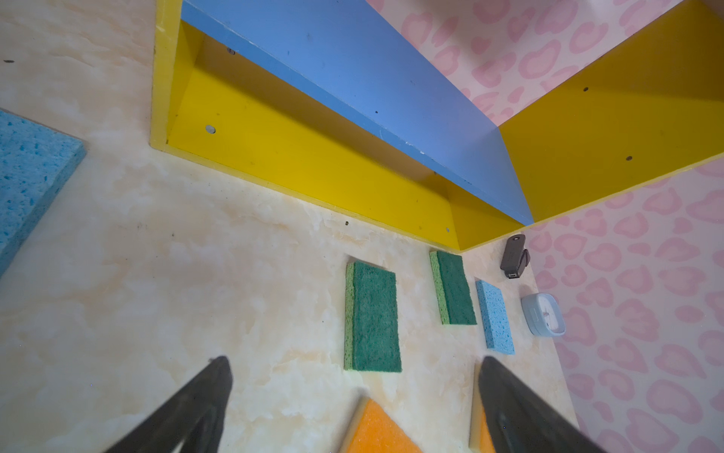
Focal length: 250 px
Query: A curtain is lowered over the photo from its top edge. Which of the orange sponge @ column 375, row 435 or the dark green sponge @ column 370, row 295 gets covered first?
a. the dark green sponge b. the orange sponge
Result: a
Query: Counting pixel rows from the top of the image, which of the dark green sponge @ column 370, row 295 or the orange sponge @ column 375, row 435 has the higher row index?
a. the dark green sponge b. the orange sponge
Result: b
